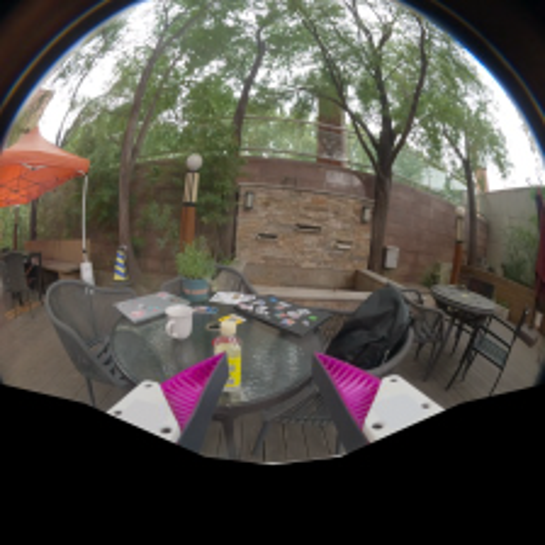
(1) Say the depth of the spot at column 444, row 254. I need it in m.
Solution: about 4.130 m
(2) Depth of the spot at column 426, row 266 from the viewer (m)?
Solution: about 4.162 m
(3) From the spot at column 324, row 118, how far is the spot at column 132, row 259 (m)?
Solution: about 4.605 m
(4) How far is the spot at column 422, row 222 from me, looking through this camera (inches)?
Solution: about 153.8 in
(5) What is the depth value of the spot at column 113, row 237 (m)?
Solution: about 3.206 m
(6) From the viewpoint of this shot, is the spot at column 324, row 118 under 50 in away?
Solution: no
